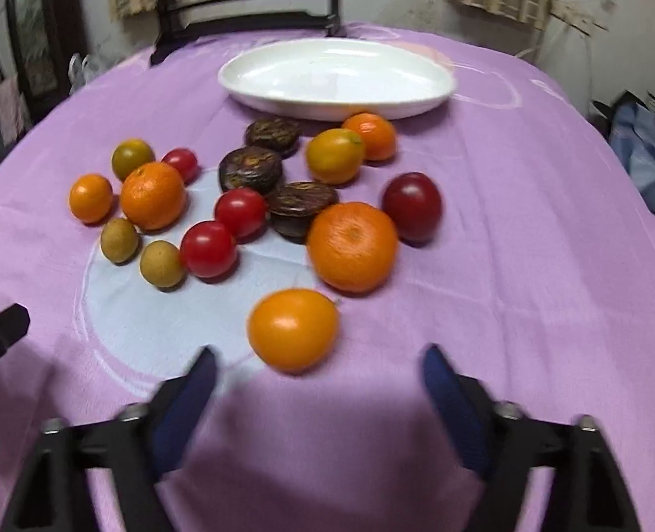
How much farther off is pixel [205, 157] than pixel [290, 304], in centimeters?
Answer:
10.4
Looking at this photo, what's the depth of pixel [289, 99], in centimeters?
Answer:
21.1
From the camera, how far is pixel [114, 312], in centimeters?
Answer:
14.6
